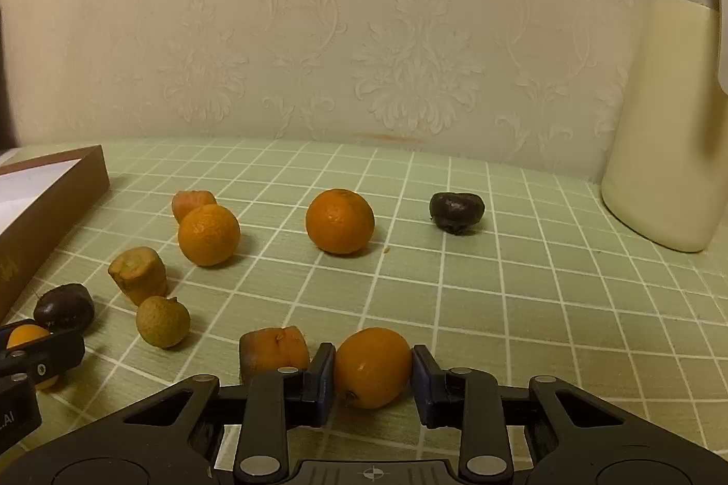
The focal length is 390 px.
The span of the small orange fruit at (337, 217) from edge to edge is 43 millimeters.
Going straight from the small orange fruit at (337, 217) to the cream thermos jug at (682, 131) covers 277 millimeters.
